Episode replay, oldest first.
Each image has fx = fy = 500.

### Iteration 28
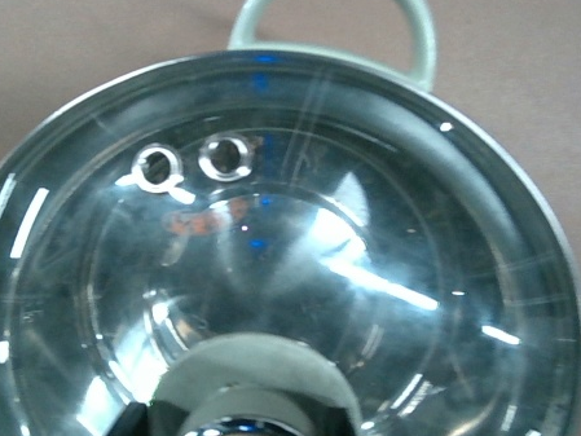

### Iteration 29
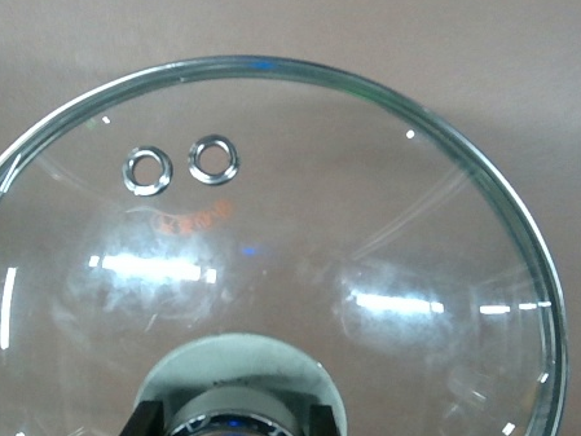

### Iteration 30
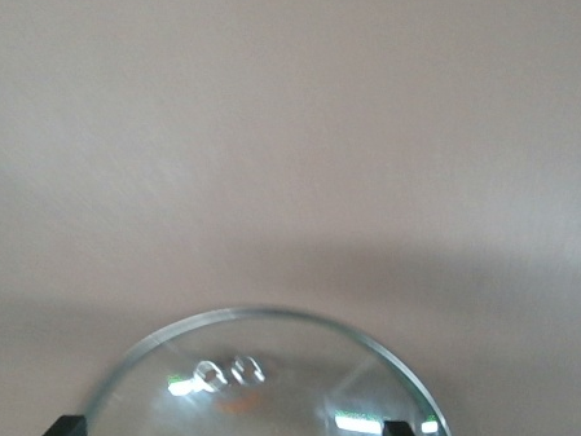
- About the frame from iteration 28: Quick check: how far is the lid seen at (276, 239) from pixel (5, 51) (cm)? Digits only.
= 20.3
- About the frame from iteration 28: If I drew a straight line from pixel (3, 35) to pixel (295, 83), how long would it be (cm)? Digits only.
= 21.0
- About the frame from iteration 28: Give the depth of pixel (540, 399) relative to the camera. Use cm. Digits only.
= 18.8
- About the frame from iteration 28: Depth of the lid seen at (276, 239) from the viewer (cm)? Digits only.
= 21.2
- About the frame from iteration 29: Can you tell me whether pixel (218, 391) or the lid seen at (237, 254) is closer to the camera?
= pixel (218, 391)
